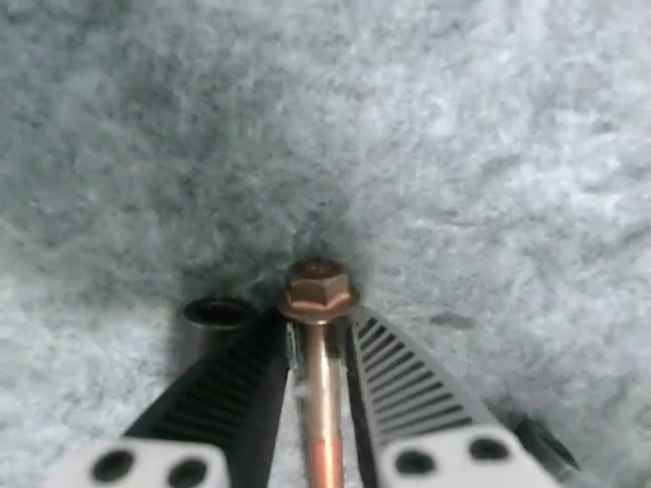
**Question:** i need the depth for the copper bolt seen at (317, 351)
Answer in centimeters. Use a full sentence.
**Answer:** The copper bolt seen at (317, 351) lies at roughly 11.3 centimeters from the camera.

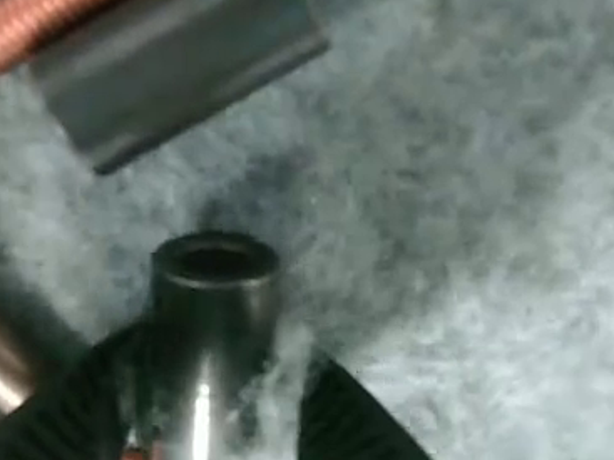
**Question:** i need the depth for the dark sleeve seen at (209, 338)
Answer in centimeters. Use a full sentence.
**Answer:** The dark sleeve seen at (209, 338) lies at roughly 9.9 centimeters from the camera.

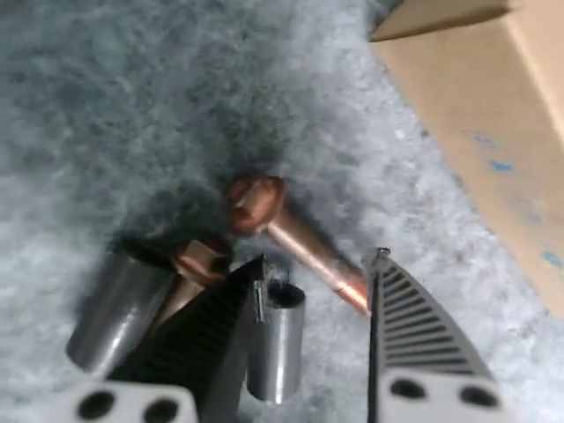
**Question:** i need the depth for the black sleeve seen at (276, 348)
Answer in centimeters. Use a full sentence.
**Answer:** The black sleeve seen at (276, 348) lies at roughly 13.4 centimeters from the camera.

